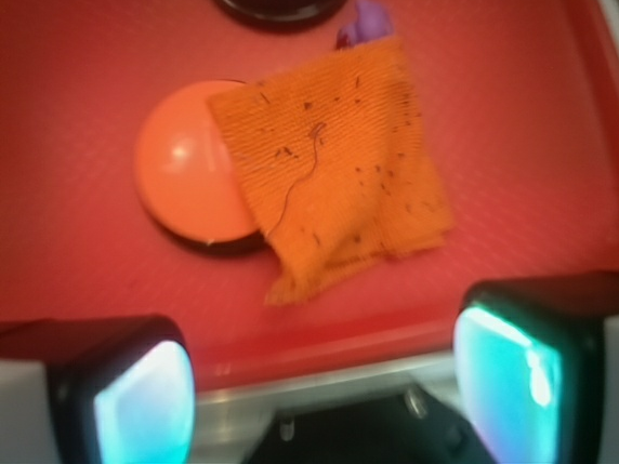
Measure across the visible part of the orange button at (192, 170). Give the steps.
True span ~ 6.9 cm
Edge pixels: (186, 86), (198, 241)
Apparent span = sqrt((198 - 186)**2 + (241 - 86)**2) = 155 px
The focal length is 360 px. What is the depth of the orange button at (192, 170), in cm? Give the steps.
Distance from the camera = focal length * true span / apparent span = 360 * 6.9 / 155 = 16.0 cm
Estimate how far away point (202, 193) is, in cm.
15.2
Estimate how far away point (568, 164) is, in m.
0.209
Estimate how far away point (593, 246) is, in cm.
20.4
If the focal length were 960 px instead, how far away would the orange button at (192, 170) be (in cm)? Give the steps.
Distance from the camera = focal length * true span / apparent span = 960 * 6.9 / 155 = 42.7 cm
